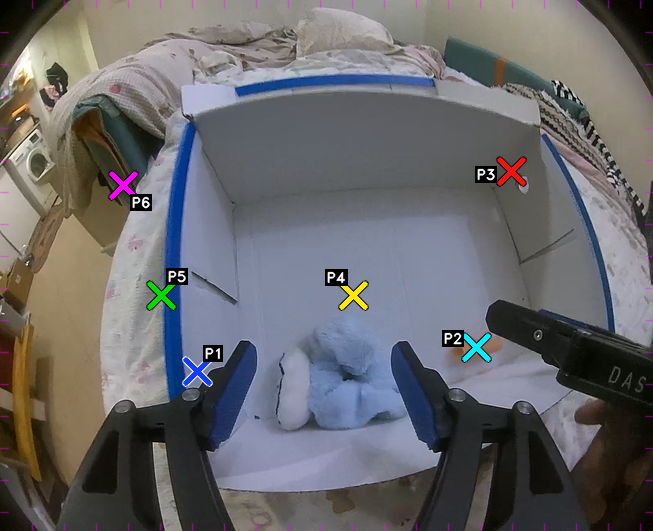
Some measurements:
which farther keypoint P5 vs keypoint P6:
Keypoint P6.
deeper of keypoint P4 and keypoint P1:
Keypoint P4.
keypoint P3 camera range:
0.225 m.
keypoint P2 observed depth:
0.205 m.
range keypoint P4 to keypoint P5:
0.209 m.
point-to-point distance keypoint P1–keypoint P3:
0.365 m.
